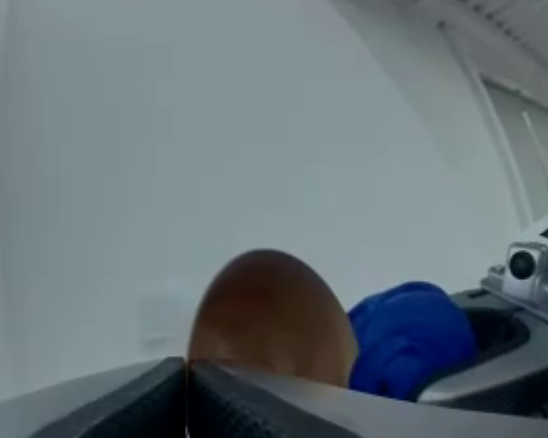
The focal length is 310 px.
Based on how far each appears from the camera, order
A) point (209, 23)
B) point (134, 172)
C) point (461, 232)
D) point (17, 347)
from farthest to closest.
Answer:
point (461, 232) > point (209, 23) > point (134, 172) > point (17, 347)

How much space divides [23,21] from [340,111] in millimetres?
934

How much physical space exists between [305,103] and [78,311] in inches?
31.46

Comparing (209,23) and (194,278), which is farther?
(209,23)

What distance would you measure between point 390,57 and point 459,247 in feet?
2.55

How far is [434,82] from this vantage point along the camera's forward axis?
1.40 meters

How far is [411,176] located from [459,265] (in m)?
0.37

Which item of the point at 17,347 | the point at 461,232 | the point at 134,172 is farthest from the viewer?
the point at 461,232

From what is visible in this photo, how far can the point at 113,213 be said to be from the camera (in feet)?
1.85

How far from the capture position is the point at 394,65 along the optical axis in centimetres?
124.3

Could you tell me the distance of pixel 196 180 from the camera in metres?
0.68

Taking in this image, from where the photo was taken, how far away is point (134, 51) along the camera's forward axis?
66.7 cm

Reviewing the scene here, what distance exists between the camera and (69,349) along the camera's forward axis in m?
0.47

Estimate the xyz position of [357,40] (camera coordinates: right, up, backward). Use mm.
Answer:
(352, 675, -1155)

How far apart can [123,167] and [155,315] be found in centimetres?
31.3

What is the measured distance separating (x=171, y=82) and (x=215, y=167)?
24.5 centimetres

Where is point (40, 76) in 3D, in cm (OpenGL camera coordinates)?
(-50.4, 32.9, -53.1)

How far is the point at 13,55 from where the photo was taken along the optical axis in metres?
0.50

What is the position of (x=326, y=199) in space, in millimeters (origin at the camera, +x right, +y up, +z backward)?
(138, 51, -854)

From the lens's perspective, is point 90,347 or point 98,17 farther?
point 98,17

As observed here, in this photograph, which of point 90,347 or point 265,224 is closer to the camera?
point 90,347

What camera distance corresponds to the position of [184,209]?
0.65 meters

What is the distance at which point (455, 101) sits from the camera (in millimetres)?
1460
